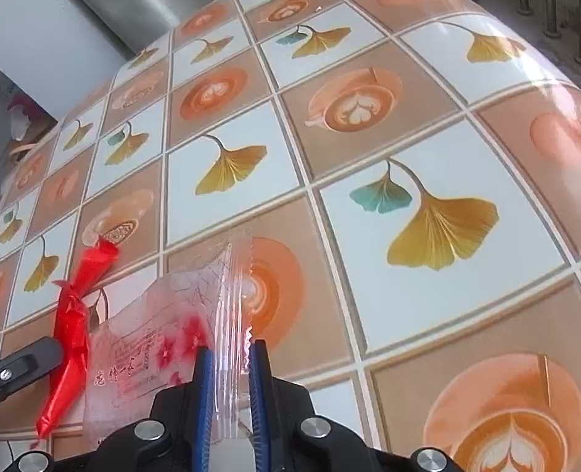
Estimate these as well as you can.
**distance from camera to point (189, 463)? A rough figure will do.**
7 centimetres.

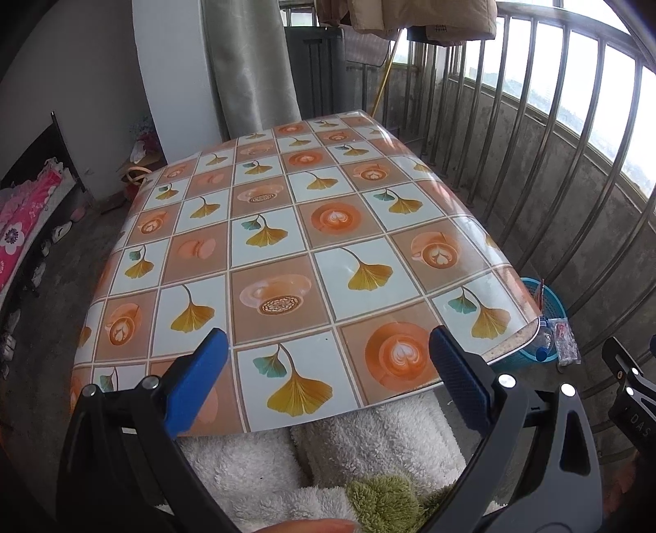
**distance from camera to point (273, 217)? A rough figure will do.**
34 centimetres.

